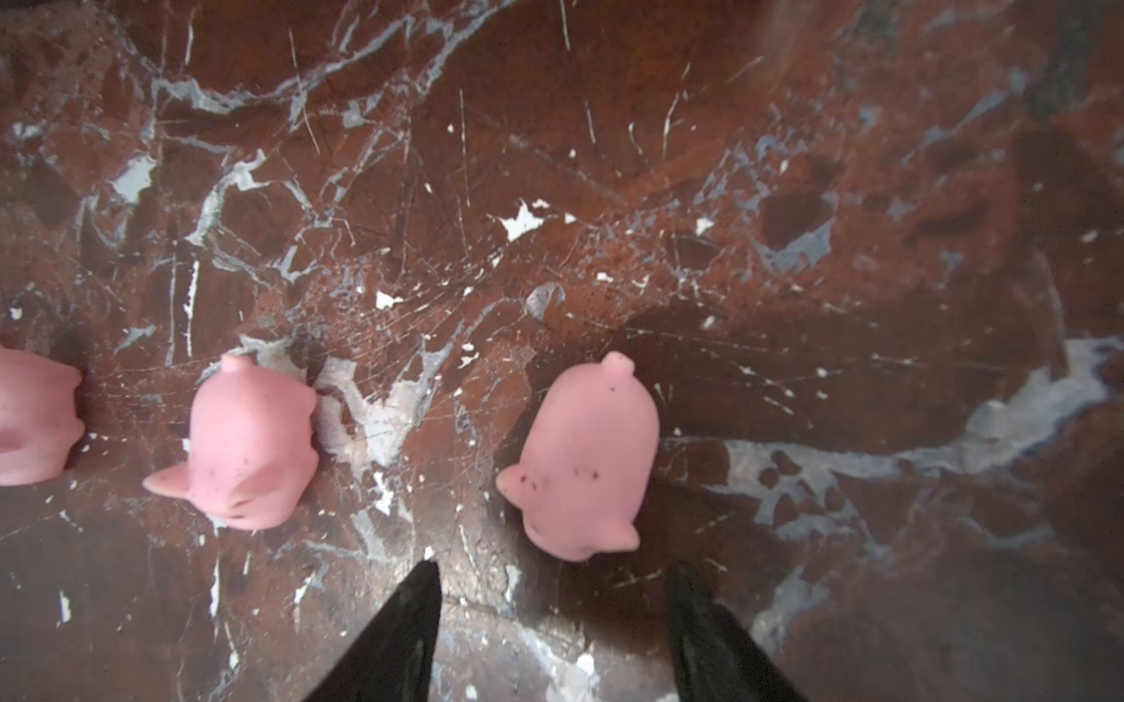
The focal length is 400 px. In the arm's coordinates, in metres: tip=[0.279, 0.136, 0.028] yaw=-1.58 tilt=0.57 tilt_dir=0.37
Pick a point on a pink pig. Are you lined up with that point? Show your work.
Pink pig: at (575, 484)
Spot straight below the gripper: (559, 544)
Error right in the picture: about 0.009 m
Error up in the picture: about 0.023 m
Picture right, in the arm's axes = (cos(yaw), sin(yaw)) = (cos(-1.58), sin(-1.58)) = (-0.009, -1.000)
Picture up, in the arm's axes = (-sin(yaw), cos(yaw)) = (1.000, -0.009)
Move = error right * picture right + error up * picture up = 0.009 * (-0.009, -1.000) + 0.023 * (1.000, -0.009) = (0.023, -0.009) m
Target = tip + move = (0.279, 0.136) + (0.023, -0.009) = (0.302, 0.127) m
Length of the move = sqrt(0.023^2 + (-0.009)^2) = 0.025 m
Lined up (within 0.02 m)? 0.025 >= 0.02, so no
